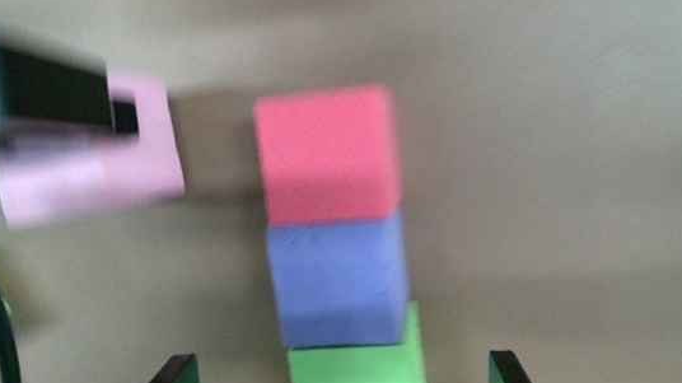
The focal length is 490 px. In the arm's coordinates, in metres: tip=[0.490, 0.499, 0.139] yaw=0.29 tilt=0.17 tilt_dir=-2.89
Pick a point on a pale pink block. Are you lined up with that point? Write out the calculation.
Pale pink block: pixel (90, 158)
Spot straight below the gripper: (379, 289)
Offset right in the image ≈ -0.128 m
Offset up in the image ≈ 0.064 m
Image right, in the arm's axes = (cos(yaw), sin(yaw)) = (cos(0.29), sin(0.29)) = (0.958, 0.286)
Image up, in the arm's axes = (-sin(yaw), cos(yaw)) = (-0.286, 0.958)
Move = offset right * image right + offset up * image up = -0.128 * (0.958, 0.286) + 0.064 * (-0.286, 0.958) = (-0.141, 0.025) m
Target = tip + move = (0.490, 0.499) + (-0.141, 0.025) = (0.349, 0.524) m
Length of the move = sqrt((-0.141)^2 + 0.025^2) = 0.143 m
Lined up (within 0.02 m)? 0.143 >= 0.02, so no
